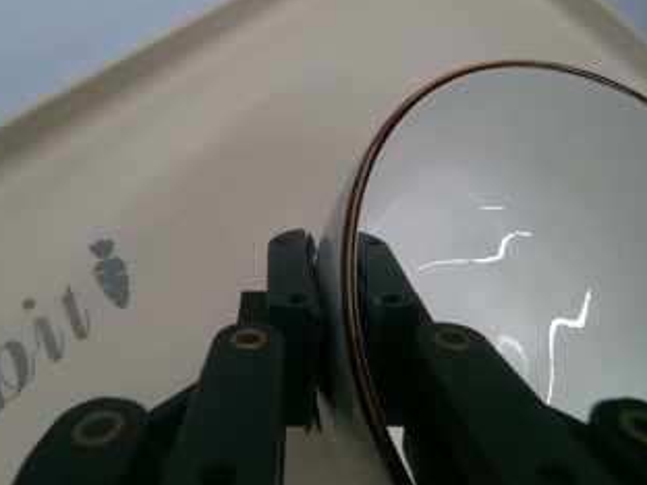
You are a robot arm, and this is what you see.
How far away from the viewer does the spot at (x=202, y=121) sit (mm)? Answer in a sentence.
=> The distance between the lens and the spot at (x=202, y=121) is 145 millimeters.
What's the camera depth reading for the spot at (x=471, y=276) (mm)? Answer in a sentence.
=> Relative to the camera, the spot at (x=471, y=276) sits at a depth of 131 millimeters.
What's the distance from my viewpoint to the spot at (x=442, y=359) (mm)? Answer in a sentence.
=> From where the picture was taken, the spot at (x=442, y=359) is about 62 millimeters away.
Which of these is closer to the viewer: the spot at (x=407, y=83) or the spot at (x=177, y=34)? Answer in a sentence.
=> Looking at the spot at (x=407, y=83) and the spot at (x=177, y=34), what sits nearer the lens is the spot at (x=177, y=34).
